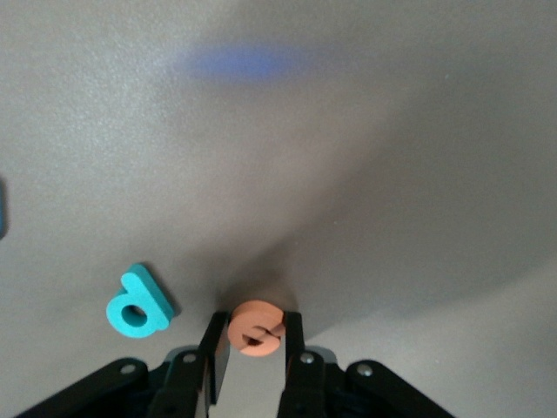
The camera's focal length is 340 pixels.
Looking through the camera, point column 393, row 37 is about 0.117 metres away.
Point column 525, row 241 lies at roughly 0.146 metres from the camera.
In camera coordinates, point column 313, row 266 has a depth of 0.149 metres.
